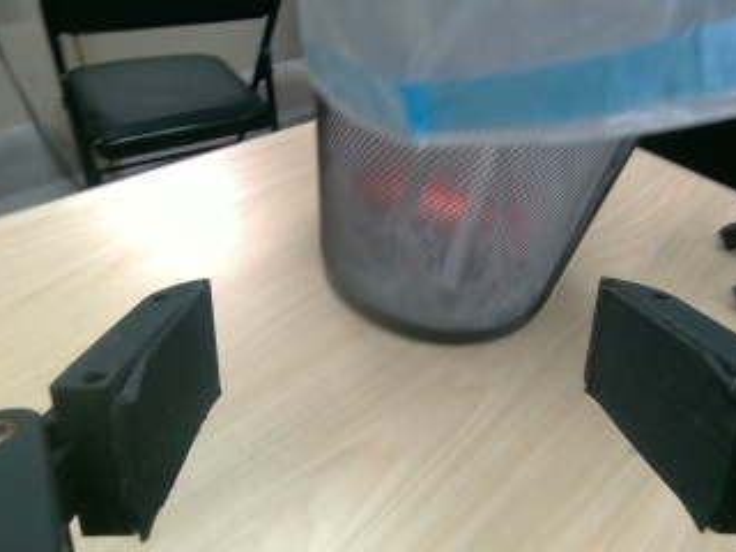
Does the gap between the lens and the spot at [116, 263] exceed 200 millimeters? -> Yep.
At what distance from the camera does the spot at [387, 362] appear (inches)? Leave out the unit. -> 13.3
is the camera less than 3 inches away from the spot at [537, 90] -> Nope.
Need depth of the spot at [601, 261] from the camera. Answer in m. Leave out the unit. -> 0.442
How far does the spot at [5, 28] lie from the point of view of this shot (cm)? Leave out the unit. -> 118.1
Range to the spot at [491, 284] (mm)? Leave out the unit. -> 321
